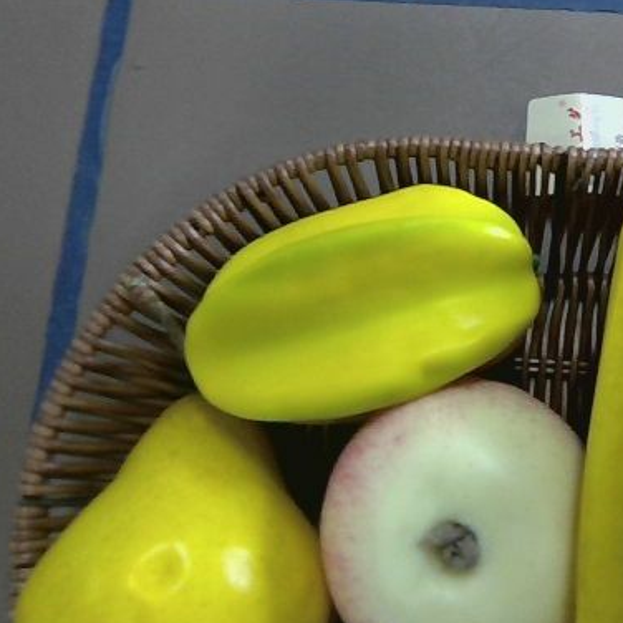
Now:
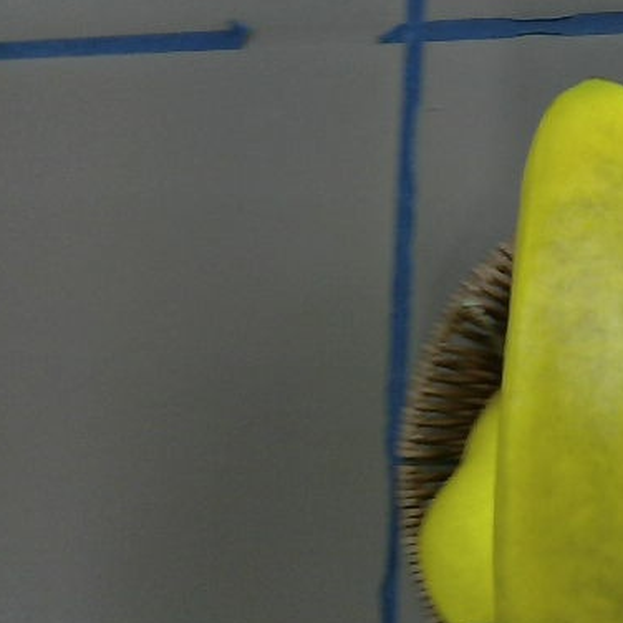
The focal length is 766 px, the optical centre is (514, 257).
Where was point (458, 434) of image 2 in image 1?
[110, 465]
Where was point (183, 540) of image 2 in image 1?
out of view
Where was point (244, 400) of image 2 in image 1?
out of view
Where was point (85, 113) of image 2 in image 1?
out of view
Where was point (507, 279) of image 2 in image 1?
[194, 253]
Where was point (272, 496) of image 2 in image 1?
out of view
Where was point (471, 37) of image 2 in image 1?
out of view
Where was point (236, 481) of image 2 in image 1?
out of view
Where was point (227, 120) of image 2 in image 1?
out of view
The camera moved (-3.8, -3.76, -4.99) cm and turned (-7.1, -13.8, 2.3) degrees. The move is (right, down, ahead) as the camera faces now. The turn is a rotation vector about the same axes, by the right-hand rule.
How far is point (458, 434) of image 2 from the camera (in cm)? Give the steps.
Match in image 1: (110, 465)
Lens distortion: small
Corrected for the turn = (110, 465) rotated by (7.1, 13.8, -2.3) degrees = (335, 363)
Shift in x = 335 - 458 = -123 px
Pixels from centre = 335 - 514 = -179 px
Depth = (focal length * move right - pixels from centre * move ahead) / shift = (766 * (-3.8) - (-179) * (-4.99)) / (-123) = (-2910.8 - 893.21) / (-123) = -3804.01 / (-123) = 30.9 cm
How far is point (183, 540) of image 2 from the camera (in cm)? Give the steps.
Match in image 1: out of view, so can't triangulate
Depth by eye ~ 37.3 cm
